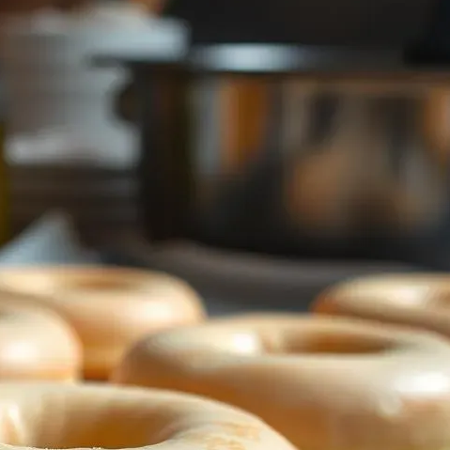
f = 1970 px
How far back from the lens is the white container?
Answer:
82.5 cm
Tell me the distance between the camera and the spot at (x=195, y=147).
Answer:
71.9 cm
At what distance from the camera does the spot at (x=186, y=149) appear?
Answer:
72.4 cm
